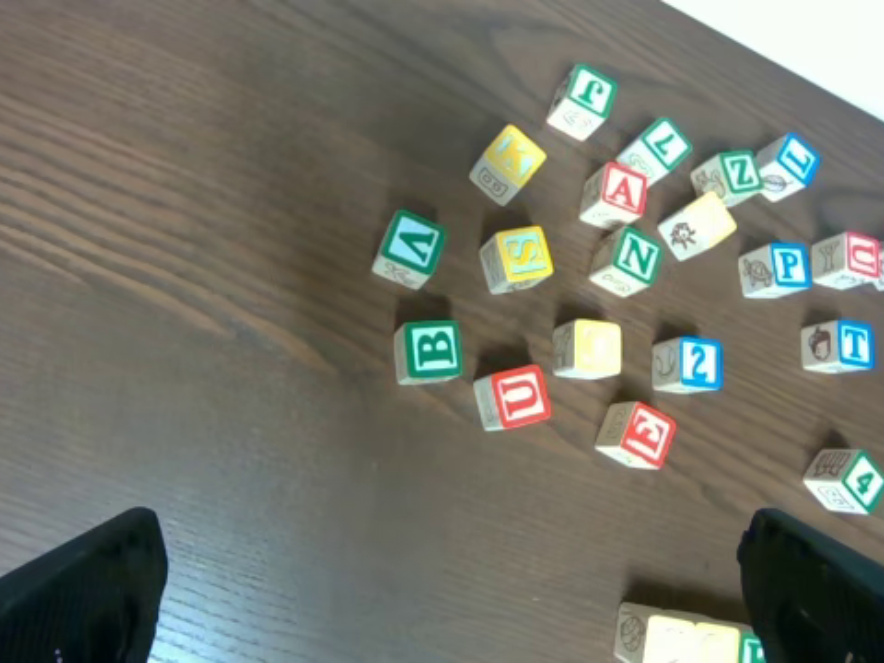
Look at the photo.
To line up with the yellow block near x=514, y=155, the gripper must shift right.
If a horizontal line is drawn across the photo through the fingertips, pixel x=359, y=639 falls below it.
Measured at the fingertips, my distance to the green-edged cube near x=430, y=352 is 8.8 inches.
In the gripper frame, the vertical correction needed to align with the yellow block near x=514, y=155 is 0.4 inches up.
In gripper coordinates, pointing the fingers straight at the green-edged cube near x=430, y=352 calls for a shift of 0.4 inches left and 3.1 inches down.
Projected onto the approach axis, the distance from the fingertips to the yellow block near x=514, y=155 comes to 11.6 inches.
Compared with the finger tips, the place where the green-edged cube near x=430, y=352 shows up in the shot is higher.
